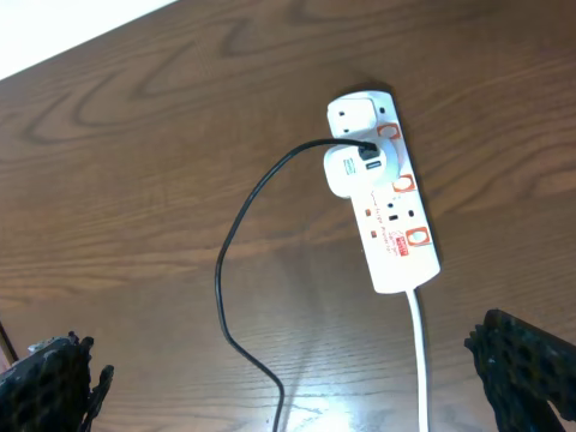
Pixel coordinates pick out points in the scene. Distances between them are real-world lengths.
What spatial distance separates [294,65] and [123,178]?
0.871 ft

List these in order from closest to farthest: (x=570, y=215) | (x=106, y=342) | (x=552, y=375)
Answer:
(x=552, y=375) < (x=570, y=215) < (x=106, y=342)

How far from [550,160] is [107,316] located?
0.536 m

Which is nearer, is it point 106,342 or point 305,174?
point 305,174

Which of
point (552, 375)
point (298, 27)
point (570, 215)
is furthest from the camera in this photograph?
point (298, 27)

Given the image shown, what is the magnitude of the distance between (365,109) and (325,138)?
0.059 m

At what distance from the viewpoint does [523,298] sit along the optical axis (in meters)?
0.383

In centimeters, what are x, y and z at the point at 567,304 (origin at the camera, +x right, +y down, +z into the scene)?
(25.9, 8.2, 37.4)

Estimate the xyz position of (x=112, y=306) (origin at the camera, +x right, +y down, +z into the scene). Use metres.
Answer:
(-0.231, 0.119, 0.498)

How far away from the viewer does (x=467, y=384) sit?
388 millimetres

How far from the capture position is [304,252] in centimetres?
43.8

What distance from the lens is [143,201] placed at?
498mm

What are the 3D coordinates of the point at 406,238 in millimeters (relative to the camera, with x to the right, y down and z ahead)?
(115, 22, 389)

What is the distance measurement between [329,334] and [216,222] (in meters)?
0.183

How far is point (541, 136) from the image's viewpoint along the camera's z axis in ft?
1.280

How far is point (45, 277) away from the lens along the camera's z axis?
0.530 meters

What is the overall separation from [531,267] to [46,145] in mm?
627

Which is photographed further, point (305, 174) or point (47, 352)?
point (305, 174)

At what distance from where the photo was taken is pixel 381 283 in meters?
0.392

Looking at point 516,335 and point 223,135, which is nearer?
point 516,335

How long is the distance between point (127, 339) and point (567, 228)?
50.3 centimetres

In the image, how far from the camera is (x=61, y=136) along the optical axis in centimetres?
54.1

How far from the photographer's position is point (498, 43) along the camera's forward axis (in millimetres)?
405
